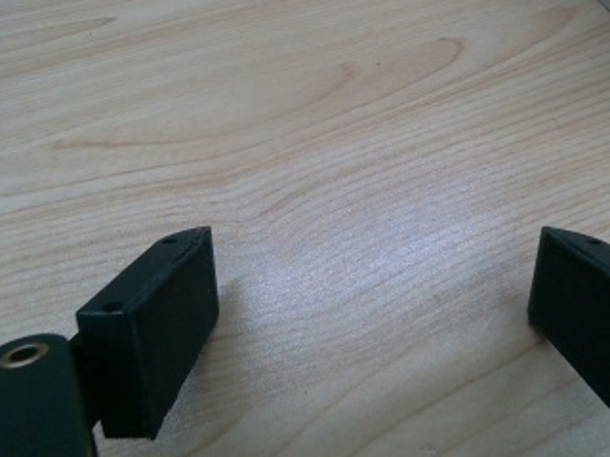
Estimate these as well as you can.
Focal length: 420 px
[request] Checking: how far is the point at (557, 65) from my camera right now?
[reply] Looks like 0.137 m.
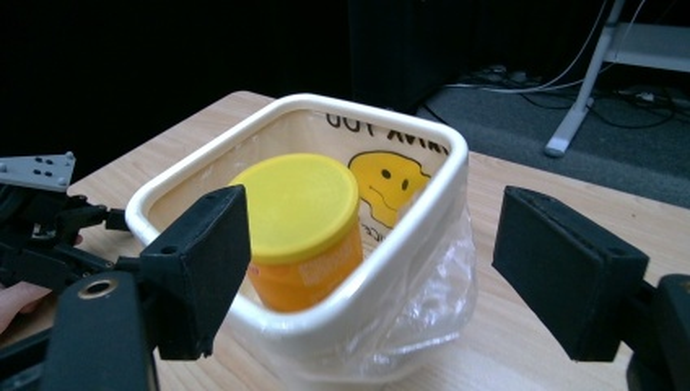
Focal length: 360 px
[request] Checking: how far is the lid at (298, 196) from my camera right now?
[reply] Looks like 0.174 m.
